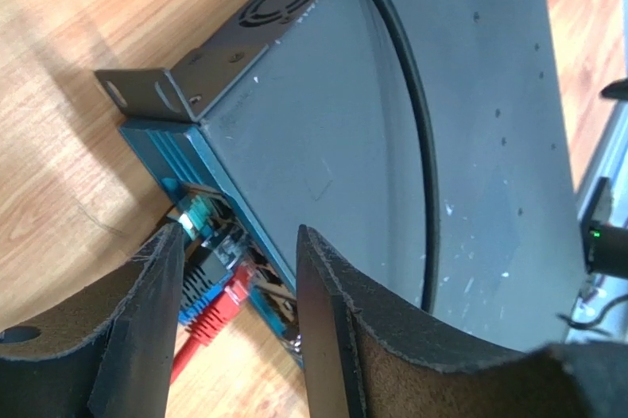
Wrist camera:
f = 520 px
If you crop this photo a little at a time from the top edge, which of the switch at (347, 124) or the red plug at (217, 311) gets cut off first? the switch
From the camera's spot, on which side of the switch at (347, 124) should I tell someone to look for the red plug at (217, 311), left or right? left
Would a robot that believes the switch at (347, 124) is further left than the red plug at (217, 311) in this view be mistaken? yes
